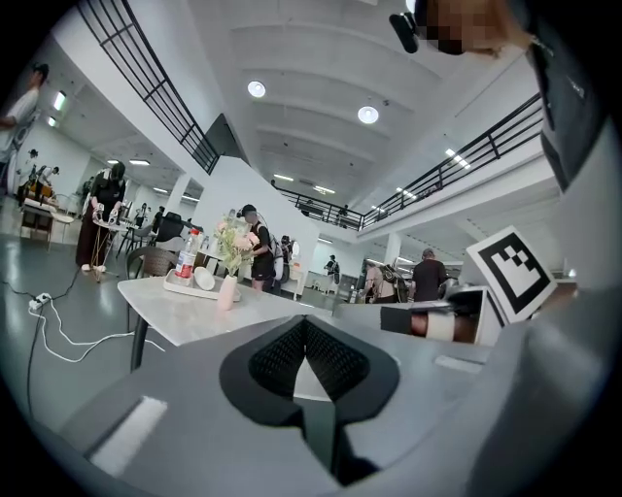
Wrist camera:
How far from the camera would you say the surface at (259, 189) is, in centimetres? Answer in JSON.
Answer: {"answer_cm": 402}
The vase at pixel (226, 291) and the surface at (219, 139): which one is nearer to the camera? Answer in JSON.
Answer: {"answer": "vase at pixel (226, 291)"}
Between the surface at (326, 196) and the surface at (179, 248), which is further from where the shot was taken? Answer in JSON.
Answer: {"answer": "surface at (326, 196)"}
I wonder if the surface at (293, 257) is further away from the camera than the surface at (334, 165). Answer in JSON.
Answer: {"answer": false}
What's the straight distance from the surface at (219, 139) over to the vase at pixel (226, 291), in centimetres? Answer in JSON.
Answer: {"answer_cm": 593}
